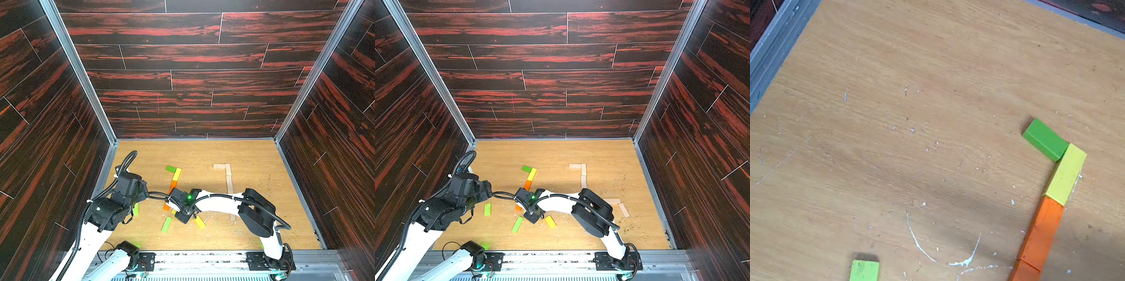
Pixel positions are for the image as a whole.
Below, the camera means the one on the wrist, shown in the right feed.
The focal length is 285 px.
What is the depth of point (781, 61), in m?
0.427
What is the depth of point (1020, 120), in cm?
42.7
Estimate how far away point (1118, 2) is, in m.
0.500
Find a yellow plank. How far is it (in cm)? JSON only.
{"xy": [1066, 179], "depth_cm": 39.4}
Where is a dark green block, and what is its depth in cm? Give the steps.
Pixel: (1044, 139)
Endpoints: (1028, 126), (1063, 154)
Size in pixels = √((1063 - 1028)² + (154 - 126)²) = 45 px
Physical size ≈ 6.2 cm
Distance = focal length × physical size / size in pixels = 285 × 6.2 / 45 = 39.3 cm
